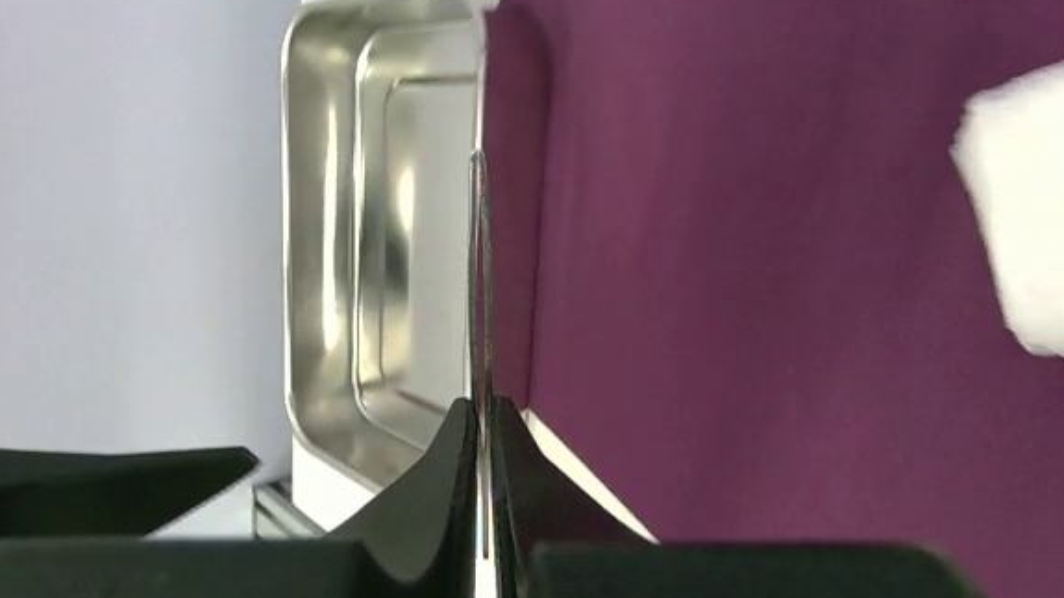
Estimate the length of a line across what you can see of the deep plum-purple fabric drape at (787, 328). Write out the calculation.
Real size ≈ 18.7 cm
Endpoints: (500, 328), (1003, 328)
Size in pixels = 1003 - 500 = 503 px
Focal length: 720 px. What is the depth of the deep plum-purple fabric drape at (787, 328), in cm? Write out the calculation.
Depth = focal length × real size / size in pixels = 720 × 18.7 / 503 = 26.8 cm
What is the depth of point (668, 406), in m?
0.285
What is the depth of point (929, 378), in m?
0.217
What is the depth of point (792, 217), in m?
0.240
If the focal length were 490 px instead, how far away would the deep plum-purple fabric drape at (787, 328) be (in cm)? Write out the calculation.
Depth = focal length × real size / size in pixels = 490 × 18.7 / 503 = 18.2 cm
